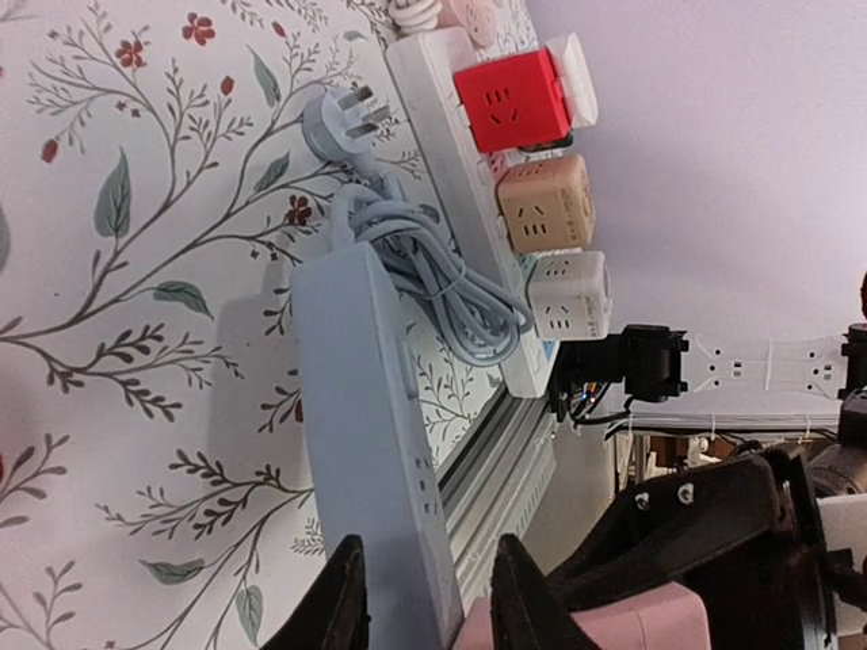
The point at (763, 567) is 7.3 in above the table.
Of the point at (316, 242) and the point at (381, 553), the point at (381, 553) is higher.
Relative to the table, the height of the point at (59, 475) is 0.0 in.
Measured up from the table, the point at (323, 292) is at 2.4 in.
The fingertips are 4.2 in off the table.
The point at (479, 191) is 1.2 in above the table.
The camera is 6.2 in above the table.
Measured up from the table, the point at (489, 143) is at 1.6 in.
